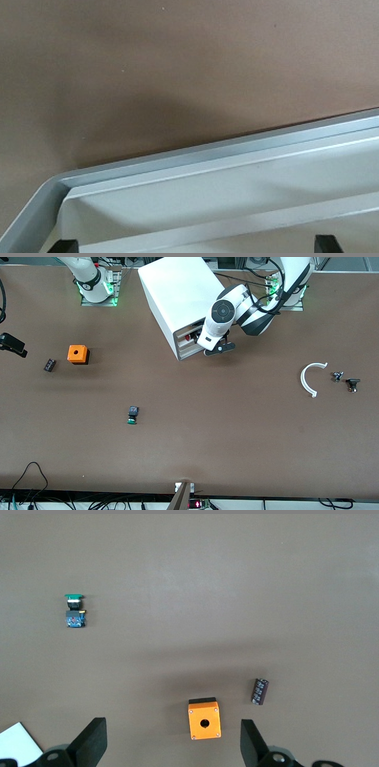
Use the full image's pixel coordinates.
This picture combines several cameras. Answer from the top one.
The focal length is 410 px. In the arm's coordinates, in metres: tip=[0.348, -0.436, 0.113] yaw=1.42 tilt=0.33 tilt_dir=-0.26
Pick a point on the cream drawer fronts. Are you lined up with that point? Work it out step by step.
Cream drawer fronts: pixel (285, 183)
Where the gripper would land: (215, 115)
Offset right in the picture ≈ 0.044 m
Offset up in the picture ≈ -0.030 m
Picture right, in the arm's axes = (cos(yaw), sin(yaw)) = (cos(1.42), sin(1.42)) = (0.150, 0.989)
Picture up, in the arm's axes = (-sin(yaw), cos(yaw)) = (-0.989, 0.150)
Move = offset right × picture right + offset up × picture up = 0.044 × (0.150, 0.989) + (-0.030) × (-0.989, 0.150) = (0.036, 0.039) m
Target = tip + move = (0.348, -0.436) + (0.036, 0.039) = (0.384, -0.397) m
Length of the move = √(0.036² + 0.039²) = 0.053 m
Lined up (within 0.02 m)? 0.053 ≥ 0.02, so no
